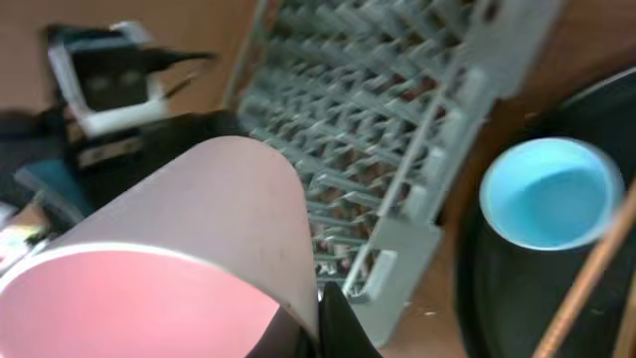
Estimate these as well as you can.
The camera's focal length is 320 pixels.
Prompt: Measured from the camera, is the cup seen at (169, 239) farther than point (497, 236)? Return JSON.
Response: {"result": false}

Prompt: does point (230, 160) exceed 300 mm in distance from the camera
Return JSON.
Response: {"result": false}

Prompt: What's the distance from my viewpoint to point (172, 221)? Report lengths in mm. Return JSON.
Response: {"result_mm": 66}

